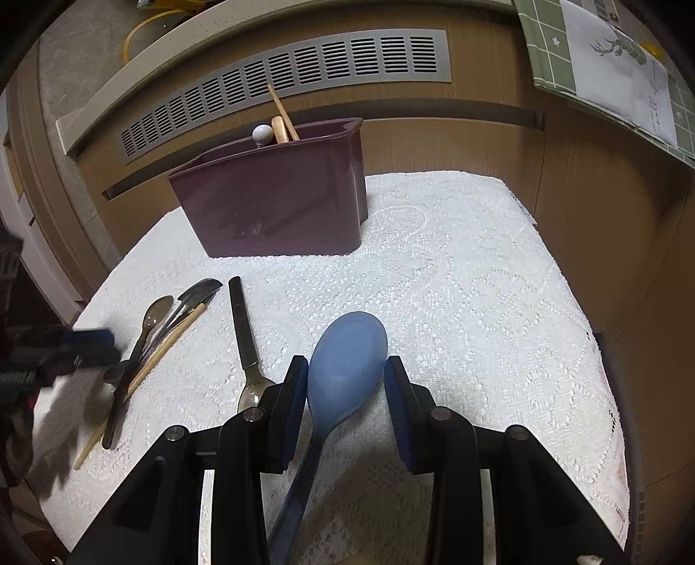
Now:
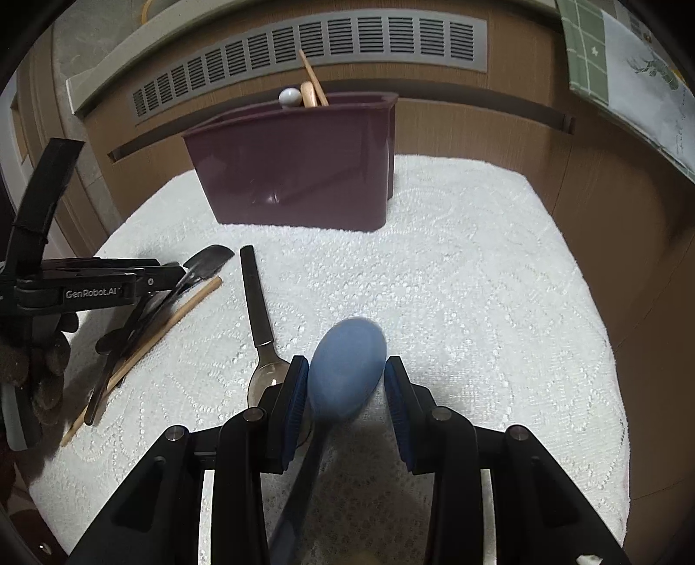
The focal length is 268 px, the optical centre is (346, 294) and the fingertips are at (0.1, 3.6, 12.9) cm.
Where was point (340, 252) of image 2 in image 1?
[318, 277]
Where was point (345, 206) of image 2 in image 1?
[320, 232]
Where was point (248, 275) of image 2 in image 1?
[235, 304]
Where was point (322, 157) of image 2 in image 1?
[295, 189]
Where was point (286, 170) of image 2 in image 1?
[265, 202]
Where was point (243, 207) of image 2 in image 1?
[229, 241]
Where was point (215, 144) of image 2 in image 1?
[198, 184]
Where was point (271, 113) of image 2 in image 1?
[245, 153]
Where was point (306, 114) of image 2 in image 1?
[276, 150]
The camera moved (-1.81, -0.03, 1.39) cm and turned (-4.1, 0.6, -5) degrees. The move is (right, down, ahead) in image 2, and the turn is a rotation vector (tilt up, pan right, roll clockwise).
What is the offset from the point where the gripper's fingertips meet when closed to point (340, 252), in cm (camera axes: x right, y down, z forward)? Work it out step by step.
Same point in image 1: (318, 277)
Lens distortion: small
Without the rotation = (318, 277) rotated by (4.1, -0.6, 5) degrees = (317, 255)
Disparity in x = 317 - 340 = -23 px
Pixels from centre = 317 - 346 = -29 px
Depth = (focal length × move right - pixels from centre × move ahead) / disparity = (268 × (-1.81) - (-29) × 1.39) / (-23) = (-485.08 - (-40.31)) / (-23) = -444.77 / (-23) = 19.3 cm
Right of the camera = (x - centre x) × depth / focal length = (340 - 346) × 19.3 / 268 = -0.4 cm
Down from the camera = (y - centre y) × depth / focal length = (252 - 294) × 19.3 / 268 = -3.0 cm
From the fingertips = (right, down, depth) - fingertips = (-0.4, -3.0, 19.3) - (0.1, 3.6, 12.9) = (-0.5, -6.6, 6.4) cm
If I closed now, would that point be between the fingertips? no
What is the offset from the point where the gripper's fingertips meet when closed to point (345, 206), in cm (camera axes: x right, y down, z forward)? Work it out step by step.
Same point in image 1: (320, 232)
Lens distortion: small
Without the rotation = (320, 232) rotated by (4.1, -0.6, 5) degrees = (323, 209)
Disparity in x = 323 - 345 = -22 px
Pixels from centre = 323 - 346 = -23 px
Depth = (focal length × move right - pixels from centre × move ahead) / disparity = (268 × (-1.81) - (-23) × 1.39) / (-22) = (-485.08 - (-31.97)) / (-22) = -453.11 / (-22) = 20.6 cm
Right of the camera ≈ -0.1 cm
Down from the camera ≈ -7.1 cm
From the fingertips = (right, down, depth) - fingertips = (-0.1, -7.1, 20.6) - (0.1, 3.6, 12.9) = (-0.2, -10.7, 7.7) cm
If I closed now, would that point be between the fingertips? no
